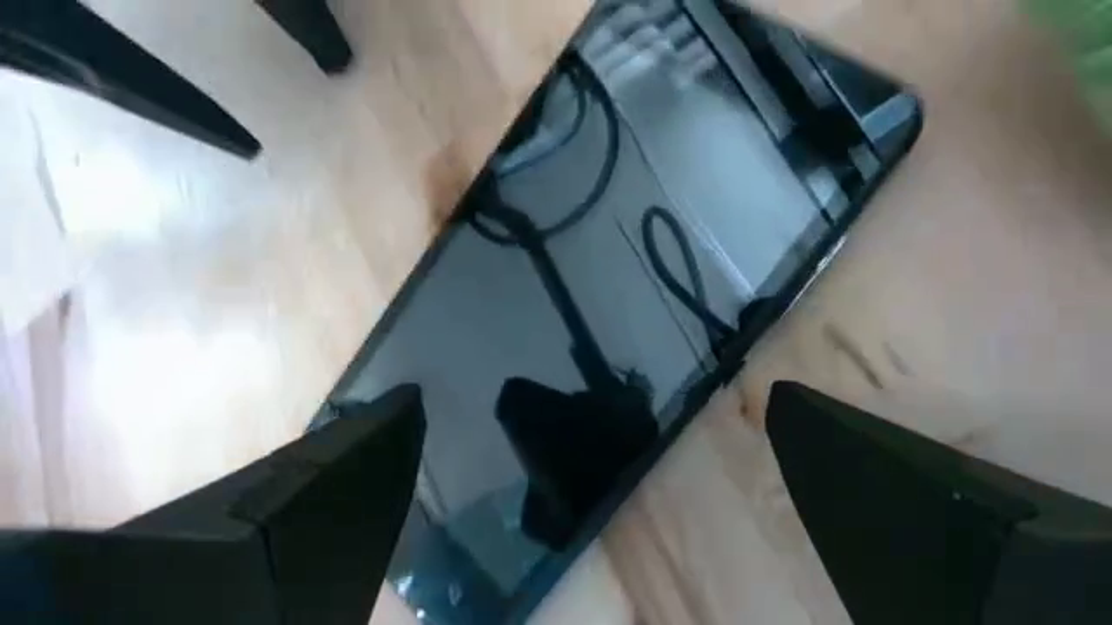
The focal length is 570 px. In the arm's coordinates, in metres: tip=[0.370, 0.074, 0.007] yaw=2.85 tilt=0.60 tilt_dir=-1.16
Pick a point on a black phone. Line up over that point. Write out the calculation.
Black phone: pixel (607, 297)
Spot straight below the gripper: (623, 406)
Offset right in the picture ≈ -0.002 m
Offset up in the picture ≈ 0.022 m
Picture right, in the arm's axes = (cos(yaw), sin(yaw)) = (cos(2.85), sin(2.85)) = (-0.958, 0.287)
Picture up, in the arm's axes = (-sin(yaw), cos(yaw)) = (-0.287, -0.958)
Move = offset right × picture right + offset up × picture up = -0.002 × (-0.958, 0.287) + 0.022 × (-0.287, -0.958) = (-0.004, -0.022) m
New position = tip + move = (0.370, 0.074) + (-0.004, -0.022) = (0.366, 0.052) m
Distance to move = √((-0.004)² + (-0.022)²) = 0.022 m
Lined up already (within 0.02 m)? 0.022 ≥ 0.02, so no
